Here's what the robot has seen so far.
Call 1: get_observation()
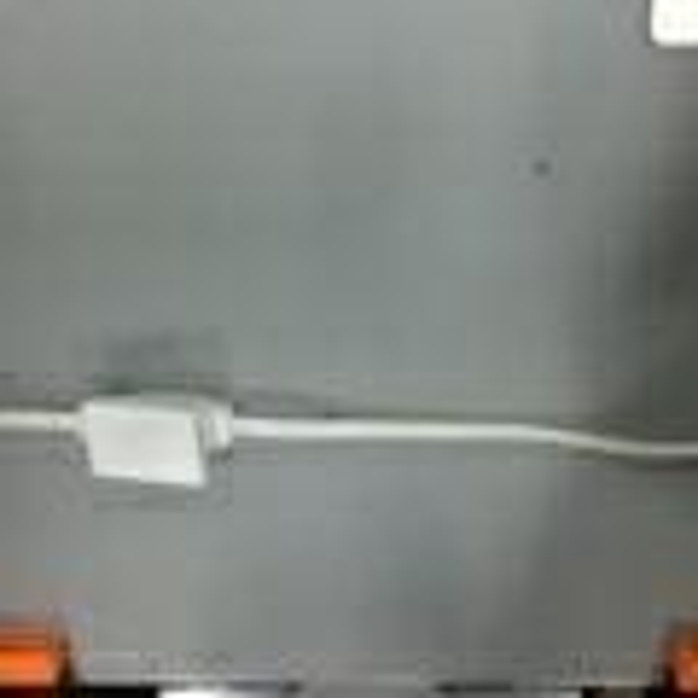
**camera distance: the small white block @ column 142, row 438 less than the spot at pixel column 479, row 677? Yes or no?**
yes

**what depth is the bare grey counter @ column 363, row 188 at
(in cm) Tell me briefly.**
31.3 centimetres or so.

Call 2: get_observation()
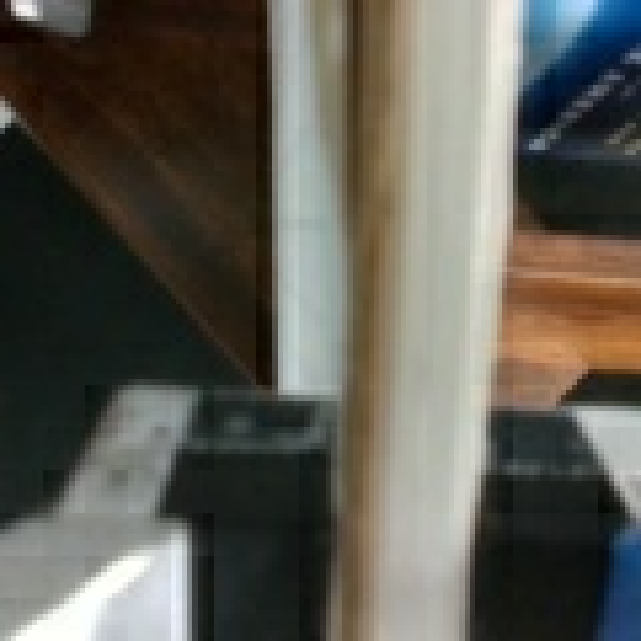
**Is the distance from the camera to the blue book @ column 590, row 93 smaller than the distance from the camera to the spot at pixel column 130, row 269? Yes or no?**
yes

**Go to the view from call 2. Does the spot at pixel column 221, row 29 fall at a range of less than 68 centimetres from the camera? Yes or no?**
yes

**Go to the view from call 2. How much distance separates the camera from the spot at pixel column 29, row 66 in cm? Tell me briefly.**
About 36.0 centimetres.

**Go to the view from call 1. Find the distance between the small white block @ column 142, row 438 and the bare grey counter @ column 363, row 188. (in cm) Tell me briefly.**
Around 12.1 centimetres, point to point.

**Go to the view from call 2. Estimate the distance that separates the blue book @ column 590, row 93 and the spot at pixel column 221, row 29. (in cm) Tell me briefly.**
Close to 16.3 centimetres.

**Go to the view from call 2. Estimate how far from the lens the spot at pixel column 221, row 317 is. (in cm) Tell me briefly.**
Somewhere near 35.8 centimetres.

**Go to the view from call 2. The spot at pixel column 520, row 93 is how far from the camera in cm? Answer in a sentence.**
It's 33.5 centimetres away.

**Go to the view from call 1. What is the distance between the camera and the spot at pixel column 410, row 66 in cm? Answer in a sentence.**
The camera is 29.8 centimetres from the spot at pixel column 410, row 66.

